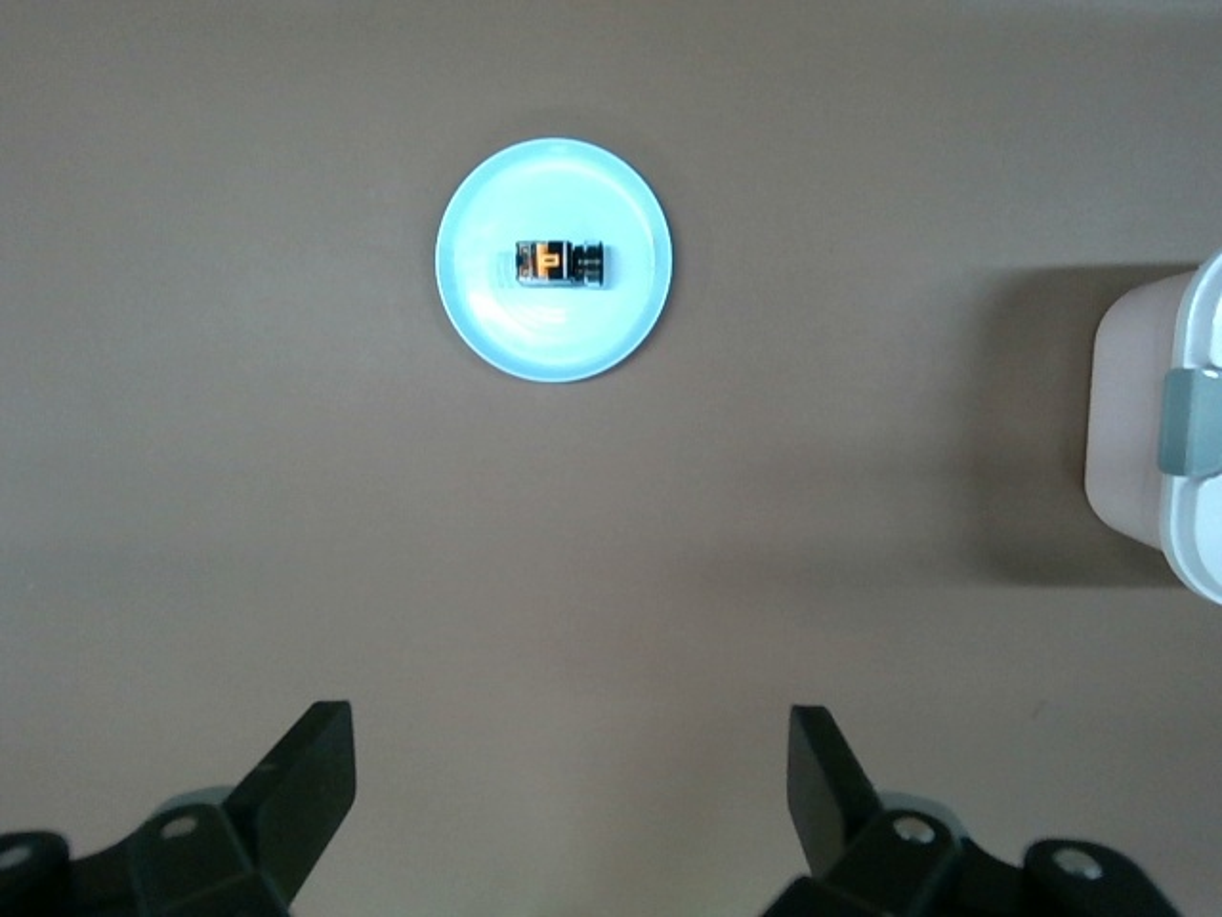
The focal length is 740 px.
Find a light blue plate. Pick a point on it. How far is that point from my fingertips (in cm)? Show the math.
Where the fingertips would meet: pixel (570, 746), depth ≈ 16.4 cm
Light blue plate: pixel (545, 190), depth ≈ 58.3 cm
Ahead = object depth − fingertip depth = 58.3 − 16.4 = 41.9 cm
Right of the fingertips ≈ -4.7 cm
Down from the fingertips ≈ -28.1 cm
Distance = √(ahead² + right² + down²) = √(41.9² + (-4.7)² + (-28.1)²) = 50.7 cm
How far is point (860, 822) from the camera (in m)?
0.112
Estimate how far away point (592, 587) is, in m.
0.625
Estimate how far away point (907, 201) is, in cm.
57.6
